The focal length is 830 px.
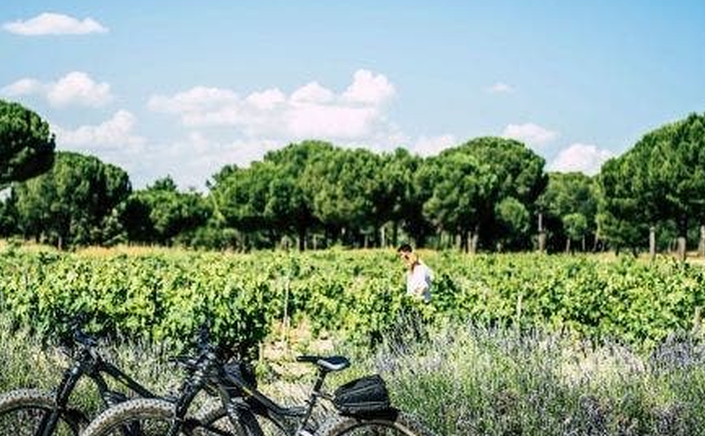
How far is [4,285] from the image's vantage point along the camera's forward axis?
464 inches

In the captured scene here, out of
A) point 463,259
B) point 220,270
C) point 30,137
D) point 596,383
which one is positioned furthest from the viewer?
point 30,137

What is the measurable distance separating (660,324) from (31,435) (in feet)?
31.7

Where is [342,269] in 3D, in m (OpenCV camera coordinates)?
(-0.37, 1.88, 30.66)

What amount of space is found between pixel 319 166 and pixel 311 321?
50365 millimetres

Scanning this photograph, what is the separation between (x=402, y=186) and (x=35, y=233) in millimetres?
28626

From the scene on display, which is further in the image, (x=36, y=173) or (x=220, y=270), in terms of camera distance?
(x=36, y=173)

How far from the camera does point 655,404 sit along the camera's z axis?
5521mm

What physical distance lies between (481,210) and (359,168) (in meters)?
10.6

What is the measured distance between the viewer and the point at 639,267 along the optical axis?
103 ft

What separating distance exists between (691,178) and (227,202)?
3510 cm

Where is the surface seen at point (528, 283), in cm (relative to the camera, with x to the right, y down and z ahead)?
(357, 134, 1721)

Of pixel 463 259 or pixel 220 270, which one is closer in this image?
pixel 220 270

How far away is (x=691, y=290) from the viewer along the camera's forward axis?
15.2 m

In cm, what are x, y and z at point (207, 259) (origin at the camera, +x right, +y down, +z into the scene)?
(-587, 168, 3353)

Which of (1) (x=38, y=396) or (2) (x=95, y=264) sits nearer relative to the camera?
(1) (x=38, y=396)

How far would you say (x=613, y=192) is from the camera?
60.7 m

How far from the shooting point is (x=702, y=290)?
15435 millimetres

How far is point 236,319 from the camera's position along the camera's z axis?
10887mm

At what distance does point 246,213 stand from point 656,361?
59.5 meters

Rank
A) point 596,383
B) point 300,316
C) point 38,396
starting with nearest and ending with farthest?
point 38,396, point 596,383, point 300,316

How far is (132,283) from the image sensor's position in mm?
13467

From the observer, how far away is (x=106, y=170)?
6663 centimetres
